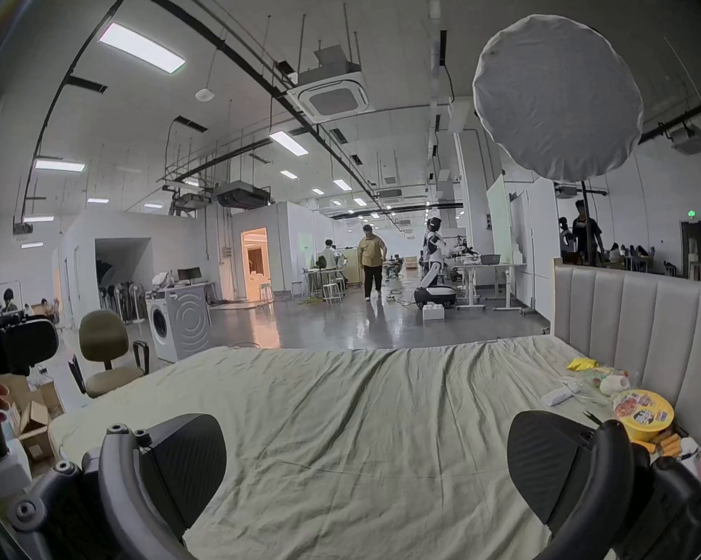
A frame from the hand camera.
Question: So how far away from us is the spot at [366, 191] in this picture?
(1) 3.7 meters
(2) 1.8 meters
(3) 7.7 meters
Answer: 3

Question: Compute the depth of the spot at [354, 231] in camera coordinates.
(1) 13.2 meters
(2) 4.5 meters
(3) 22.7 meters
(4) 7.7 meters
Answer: 4

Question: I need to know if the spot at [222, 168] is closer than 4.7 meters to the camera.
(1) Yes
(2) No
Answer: 2

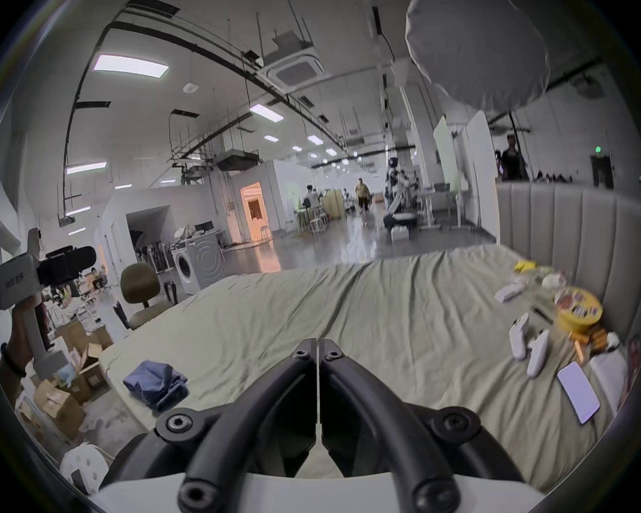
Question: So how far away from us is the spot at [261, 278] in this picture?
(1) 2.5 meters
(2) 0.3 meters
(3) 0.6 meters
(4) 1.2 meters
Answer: 4

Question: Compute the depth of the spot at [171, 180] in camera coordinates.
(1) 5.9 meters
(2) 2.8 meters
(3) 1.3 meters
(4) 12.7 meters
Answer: 1

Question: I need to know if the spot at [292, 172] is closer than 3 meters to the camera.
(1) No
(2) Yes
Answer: 1

